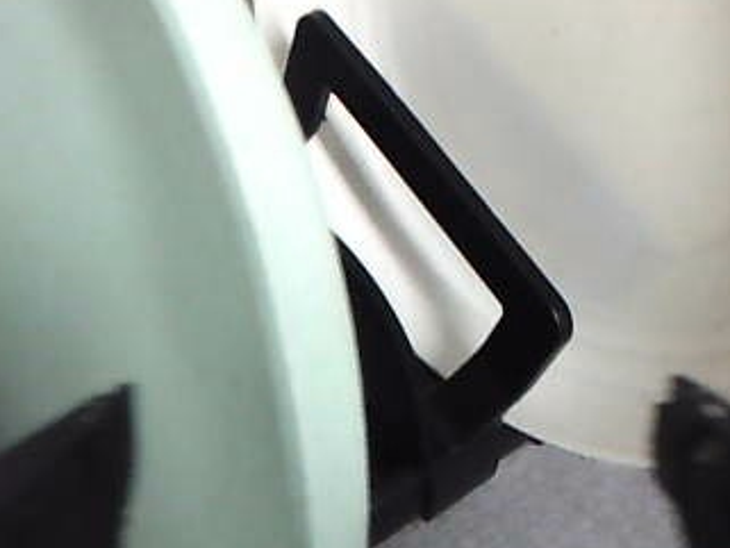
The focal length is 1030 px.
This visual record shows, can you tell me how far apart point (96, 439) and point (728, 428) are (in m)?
0.070

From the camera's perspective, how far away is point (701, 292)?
8.84 inches

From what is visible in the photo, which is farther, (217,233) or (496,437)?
(496,437)

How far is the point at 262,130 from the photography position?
0.363ft

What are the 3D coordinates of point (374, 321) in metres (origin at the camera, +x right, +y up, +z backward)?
(0.003, -0.013, -0.286)

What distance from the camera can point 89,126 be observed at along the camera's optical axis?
0.556ft

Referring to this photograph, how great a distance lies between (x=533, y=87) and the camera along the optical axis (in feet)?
0.840

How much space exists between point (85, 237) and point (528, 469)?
0.168 metres

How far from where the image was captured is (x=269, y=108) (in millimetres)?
113

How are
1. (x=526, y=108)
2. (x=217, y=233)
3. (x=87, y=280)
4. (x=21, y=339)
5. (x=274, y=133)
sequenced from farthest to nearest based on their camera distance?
(x=526, y=108) → (x=21, y=339) → (x=87, y=280) → (x=217, y=233) → (x=274, y=133)

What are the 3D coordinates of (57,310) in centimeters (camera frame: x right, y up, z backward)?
(-5.5, -0.6, -18.7)

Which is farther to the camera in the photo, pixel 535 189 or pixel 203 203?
pixel 535 189

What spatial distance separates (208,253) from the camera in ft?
0.492

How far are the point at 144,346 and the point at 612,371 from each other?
0.123 meters

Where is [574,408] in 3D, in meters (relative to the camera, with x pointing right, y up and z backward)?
(0.051, -0.033, -0.254)

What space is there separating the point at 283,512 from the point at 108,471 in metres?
0.021

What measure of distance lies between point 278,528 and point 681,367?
0.423 ft

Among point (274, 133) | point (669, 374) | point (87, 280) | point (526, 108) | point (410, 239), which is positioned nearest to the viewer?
point (274, 133)

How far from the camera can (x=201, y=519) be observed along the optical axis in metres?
0.156

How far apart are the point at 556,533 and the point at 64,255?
171 millimetres

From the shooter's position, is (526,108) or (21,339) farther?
(526,108)

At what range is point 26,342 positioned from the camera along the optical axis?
0.198 meters

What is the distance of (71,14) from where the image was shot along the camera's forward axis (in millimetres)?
164
